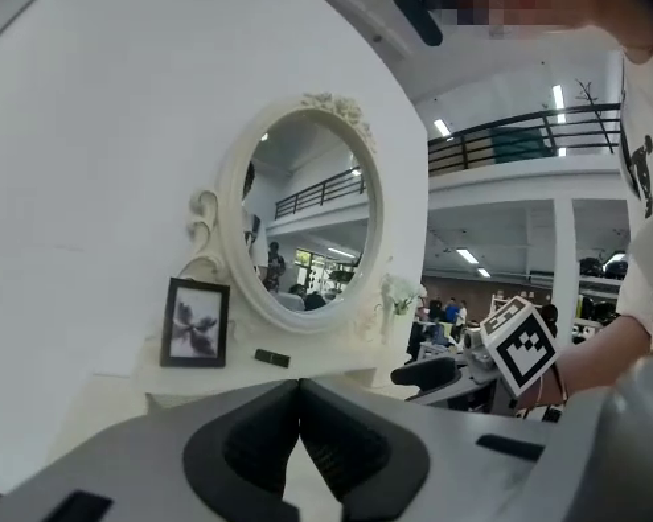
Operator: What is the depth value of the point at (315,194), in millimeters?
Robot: Maybe 576mm.
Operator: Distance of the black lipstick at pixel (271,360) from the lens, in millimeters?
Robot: Depth: 366mm.
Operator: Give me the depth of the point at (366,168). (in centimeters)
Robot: Approximately 67.8cm.
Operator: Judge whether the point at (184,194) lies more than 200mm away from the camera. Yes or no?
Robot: Yes
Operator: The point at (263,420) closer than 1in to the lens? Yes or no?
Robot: No
